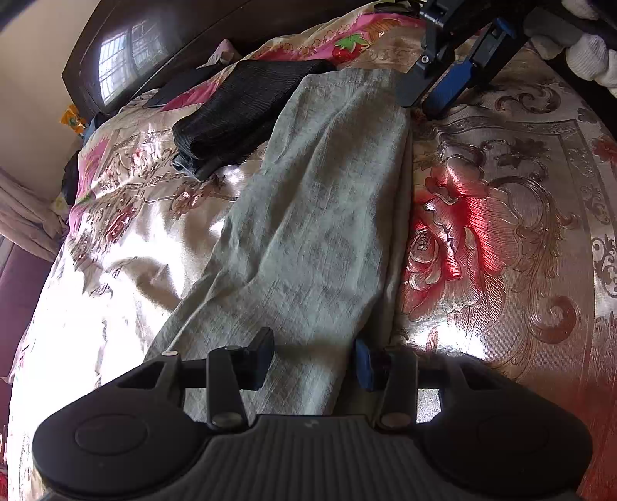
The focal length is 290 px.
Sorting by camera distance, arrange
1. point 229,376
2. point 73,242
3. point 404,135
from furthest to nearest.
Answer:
point 73,242, point 404,135, point 229,376

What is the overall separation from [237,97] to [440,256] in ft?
1.199

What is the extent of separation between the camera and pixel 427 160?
161 millimetres

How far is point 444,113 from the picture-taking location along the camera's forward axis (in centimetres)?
16.9

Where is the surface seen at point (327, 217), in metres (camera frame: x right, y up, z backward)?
(0.011, 0.033, -0.183)

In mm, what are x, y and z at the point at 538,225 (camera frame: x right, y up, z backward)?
(100, 19, -96)

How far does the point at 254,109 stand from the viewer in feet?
1.002

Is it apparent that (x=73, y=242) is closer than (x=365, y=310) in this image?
No

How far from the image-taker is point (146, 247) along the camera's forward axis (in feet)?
1.174

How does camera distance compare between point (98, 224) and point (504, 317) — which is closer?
point (504, 317)

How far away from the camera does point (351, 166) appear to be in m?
0.187

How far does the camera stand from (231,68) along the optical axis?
0.438 m

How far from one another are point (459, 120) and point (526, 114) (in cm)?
4.8

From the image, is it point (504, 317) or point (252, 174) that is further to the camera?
point (252, 174)

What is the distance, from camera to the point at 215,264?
223 mm

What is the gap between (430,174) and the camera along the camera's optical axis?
0.507 ft

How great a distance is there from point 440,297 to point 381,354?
0.149 feet

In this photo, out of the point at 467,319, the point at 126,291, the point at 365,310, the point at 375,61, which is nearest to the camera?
the point at 467,319

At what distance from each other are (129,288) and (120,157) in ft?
1.443

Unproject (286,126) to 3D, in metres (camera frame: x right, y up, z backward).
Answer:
(-0.021, 0.124, -0.231)

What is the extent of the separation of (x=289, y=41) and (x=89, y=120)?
1163 mm

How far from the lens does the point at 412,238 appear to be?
14.9 cm

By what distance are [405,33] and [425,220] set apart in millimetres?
226
